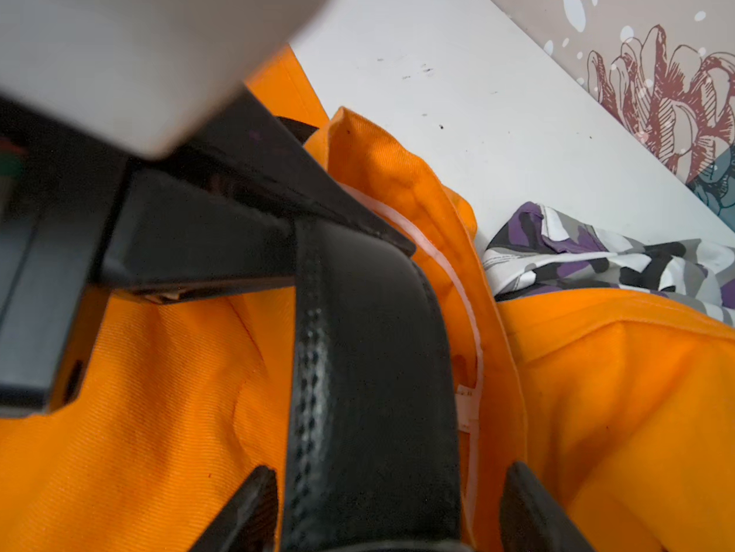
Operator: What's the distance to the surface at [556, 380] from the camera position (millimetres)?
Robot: 239
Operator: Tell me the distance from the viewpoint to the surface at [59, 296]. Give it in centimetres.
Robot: 7
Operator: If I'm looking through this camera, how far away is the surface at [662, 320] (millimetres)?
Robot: 239
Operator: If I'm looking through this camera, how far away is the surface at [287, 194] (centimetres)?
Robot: 9
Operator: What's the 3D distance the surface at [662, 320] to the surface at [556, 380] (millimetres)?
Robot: 77
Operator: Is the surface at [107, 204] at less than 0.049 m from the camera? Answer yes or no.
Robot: no
